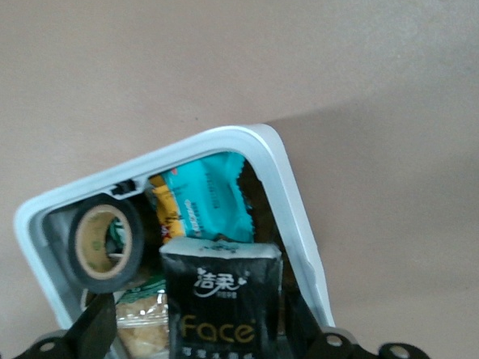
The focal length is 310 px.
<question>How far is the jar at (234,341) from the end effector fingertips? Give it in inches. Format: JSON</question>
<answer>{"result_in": null}</answer>
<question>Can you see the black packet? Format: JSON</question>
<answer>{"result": true}</answer>
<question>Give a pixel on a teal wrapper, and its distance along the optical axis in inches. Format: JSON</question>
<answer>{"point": [208, 205], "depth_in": 5.8}</answer>
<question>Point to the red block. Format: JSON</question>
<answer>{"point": null}</answer>
